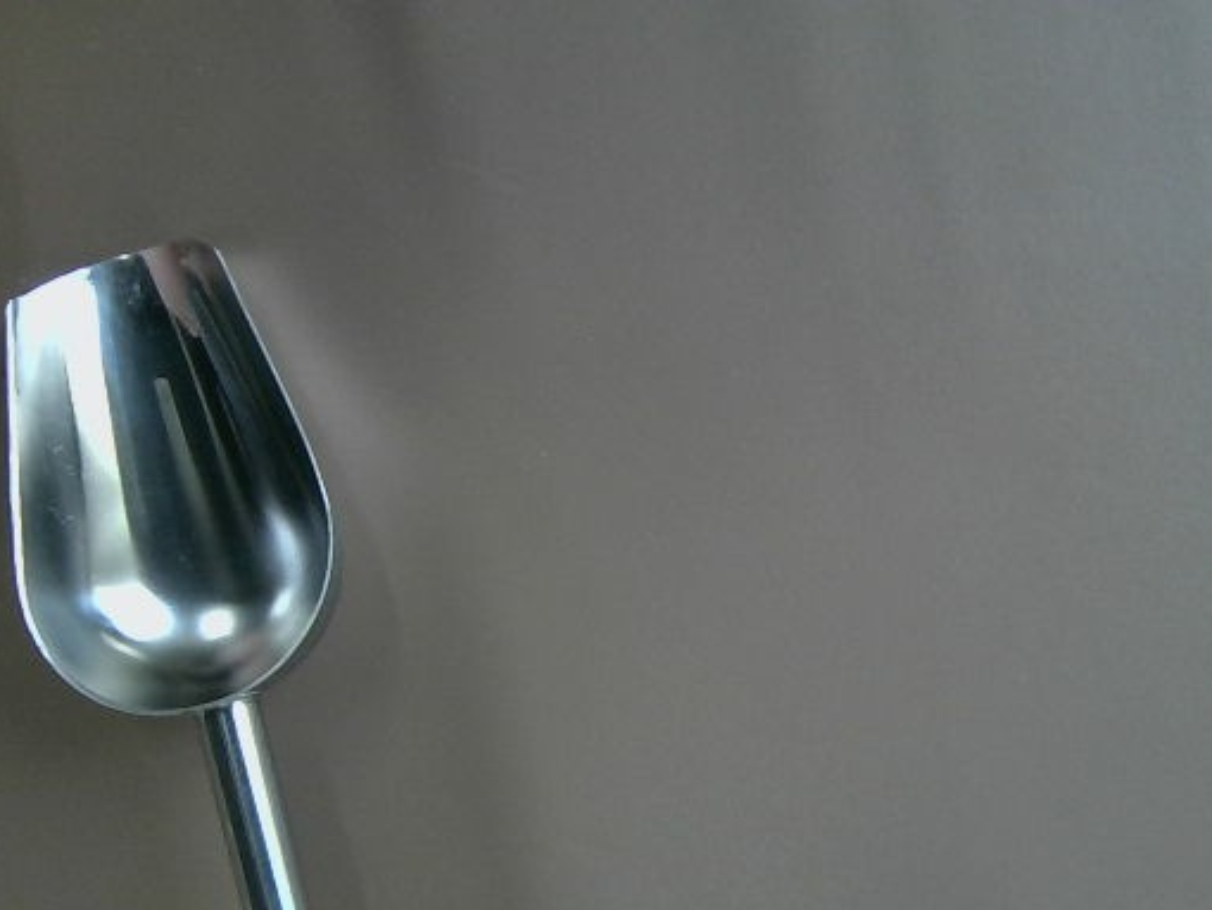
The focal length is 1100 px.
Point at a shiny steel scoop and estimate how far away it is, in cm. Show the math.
Location: (172, 523)
Edge pixels: (32, 633), (315, 626)
Apparent size = √((315 - 32)² + (633 - 626)²) = 283 px
Real size ≈ 8.6 cm
Distance from the camera = focal length · real size / apparent size = 1100 · 8.6 / 283 = 33.4 cm
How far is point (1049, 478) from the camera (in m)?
0.355
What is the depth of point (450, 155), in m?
0.347
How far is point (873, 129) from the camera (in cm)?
34.3
